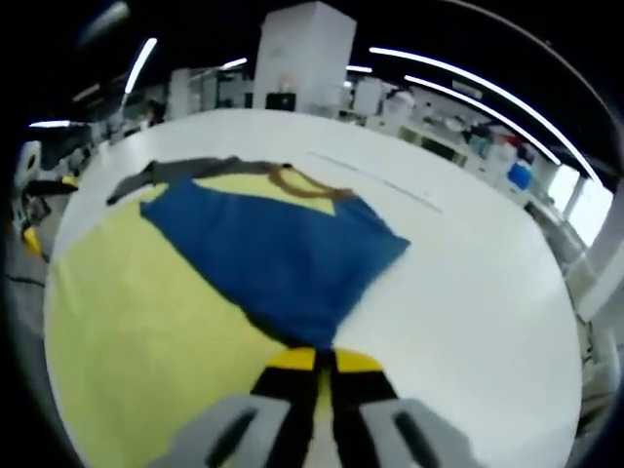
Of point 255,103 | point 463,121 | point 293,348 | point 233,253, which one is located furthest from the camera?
point 463,121

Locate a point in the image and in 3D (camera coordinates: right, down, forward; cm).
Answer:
(307, 336), at (-0.7, 5.3, 11.7)

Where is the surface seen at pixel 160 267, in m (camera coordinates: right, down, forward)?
(-0.145, 0.016, 0.145)

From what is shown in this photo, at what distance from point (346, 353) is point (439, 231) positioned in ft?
0.770

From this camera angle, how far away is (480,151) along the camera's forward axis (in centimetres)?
324.2

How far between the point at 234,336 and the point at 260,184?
210 mm

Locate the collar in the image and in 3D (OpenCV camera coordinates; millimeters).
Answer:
[307,185], at (-17, -89, 272)

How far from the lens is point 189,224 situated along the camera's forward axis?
18.9 centimetres

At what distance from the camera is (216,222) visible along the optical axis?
195mm

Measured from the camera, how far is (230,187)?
25.3cm

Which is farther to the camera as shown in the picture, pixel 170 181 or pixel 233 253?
pixel 170 181

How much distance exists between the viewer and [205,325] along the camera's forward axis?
11.9 centimetres

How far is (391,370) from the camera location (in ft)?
0.379

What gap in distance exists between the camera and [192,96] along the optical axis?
3101mm

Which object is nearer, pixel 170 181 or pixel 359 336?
pixel 359 336

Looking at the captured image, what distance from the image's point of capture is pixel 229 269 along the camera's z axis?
0.510ft

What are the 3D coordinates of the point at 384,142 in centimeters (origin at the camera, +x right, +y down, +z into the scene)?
(23.9, -39.5, 65.1)

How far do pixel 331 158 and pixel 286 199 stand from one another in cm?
21.1

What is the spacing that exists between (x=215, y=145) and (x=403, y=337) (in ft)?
1.769
